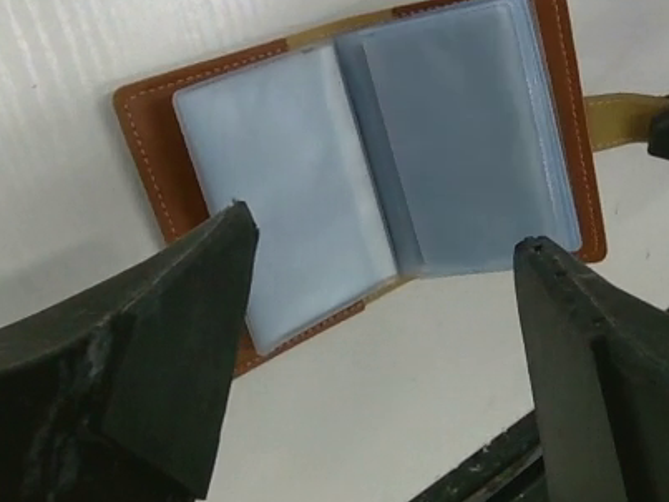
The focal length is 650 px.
Determine if the end effector, advanced 6 inches along its pointing direction, would still be short of the card holder at [404, 140]. Return JSON.
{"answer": false}
